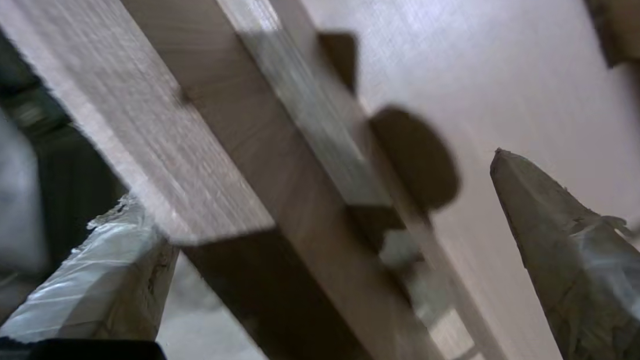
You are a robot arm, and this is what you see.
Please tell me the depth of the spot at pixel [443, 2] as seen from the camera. Close to 23.5 cm.
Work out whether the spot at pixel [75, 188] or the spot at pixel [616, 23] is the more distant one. The spot at pixel [75, 188] is the more distant one.
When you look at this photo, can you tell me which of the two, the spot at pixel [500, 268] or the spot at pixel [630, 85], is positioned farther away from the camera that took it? The farther one is the spot at pixel [500, 268].
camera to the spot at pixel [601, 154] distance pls Roughly 25.8 cm from the viewpoint.
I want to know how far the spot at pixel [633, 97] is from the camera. Roughly 24.5 cm.
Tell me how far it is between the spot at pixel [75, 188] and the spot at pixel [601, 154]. Straight line: 49.2 cm.
